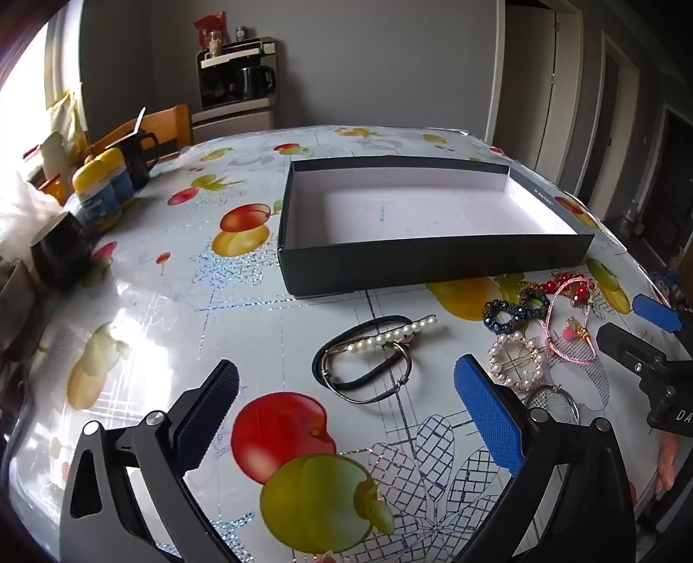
<question>Where along the depth axis is point (210, 324), counting from the camera?</question>
<answer>16.6 centimetres</answer>
<question>Tell me the distance from the camera to point (435, 248).</question>
<answer>16.6 centimetres</answer>
<question>What's the depth to point (445, 351)?</question>
<answer>15.0 centimetres</answer>
<question>Check the photo: how much farther is point (511, 134) than point (446, 68)?</question>
<answer>57.7 centimetres</answer>
